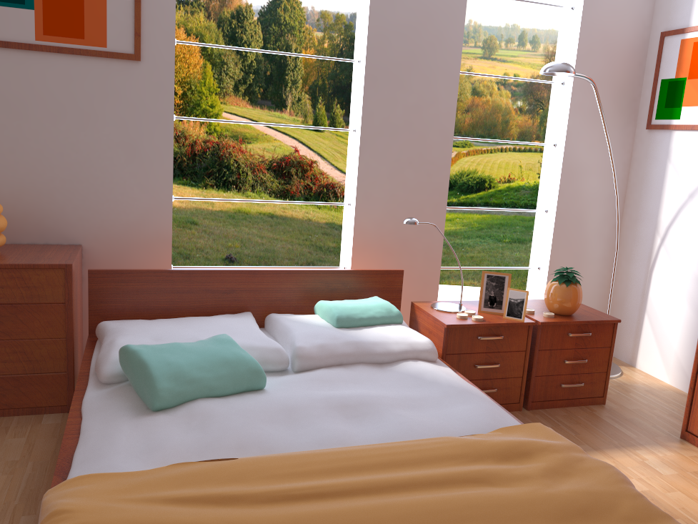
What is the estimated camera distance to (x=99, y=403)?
197cm

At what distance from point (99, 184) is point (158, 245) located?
1.23 feet

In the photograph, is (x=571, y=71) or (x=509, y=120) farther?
(x=509, y=120)

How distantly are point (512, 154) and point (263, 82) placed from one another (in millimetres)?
2136

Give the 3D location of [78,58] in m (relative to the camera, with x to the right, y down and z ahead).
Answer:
(-1.15, -0.86, 2.68)

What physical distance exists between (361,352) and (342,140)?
121 inches

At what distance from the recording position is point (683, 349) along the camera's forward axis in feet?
10.9

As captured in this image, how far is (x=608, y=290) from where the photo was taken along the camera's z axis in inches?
150

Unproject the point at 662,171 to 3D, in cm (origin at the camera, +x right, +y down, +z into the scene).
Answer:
(170, -49, 344)

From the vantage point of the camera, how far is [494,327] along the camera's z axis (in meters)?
2.78

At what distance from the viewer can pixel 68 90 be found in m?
2.70

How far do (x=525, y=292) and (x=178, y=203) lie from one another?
10.0 feet

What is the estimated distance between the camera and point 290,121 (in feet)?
16.7

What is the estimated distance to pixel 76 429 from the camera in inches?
73.1

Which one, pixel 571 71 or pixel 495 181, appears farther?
pixel 495 181

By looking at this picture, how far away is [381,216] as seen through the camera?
3257 millimetres

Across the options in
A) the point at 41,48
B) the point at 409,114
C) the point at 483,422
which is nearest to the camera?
the point at 483,422

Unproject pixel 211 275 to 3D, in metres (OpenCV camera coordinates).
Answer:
(-0.61, 0.06, 2.79)

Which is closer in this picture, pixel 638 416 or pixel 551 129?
pixel 638 416

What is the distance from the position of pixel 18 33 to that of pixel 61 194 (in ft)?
2.21

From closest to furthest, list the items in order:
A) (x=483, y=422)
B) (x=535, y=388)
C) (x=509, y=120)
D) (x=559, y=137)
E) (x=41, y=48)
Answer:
1. (x=483, y=422)
2. (x=41, y=48)
3. (x=535, y=388)
4. (x=559, y=137)
5. (x=509, y=120)

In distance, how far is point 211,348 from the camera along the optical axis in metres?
2.18

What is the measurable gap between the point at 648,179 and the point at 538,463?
2371mm
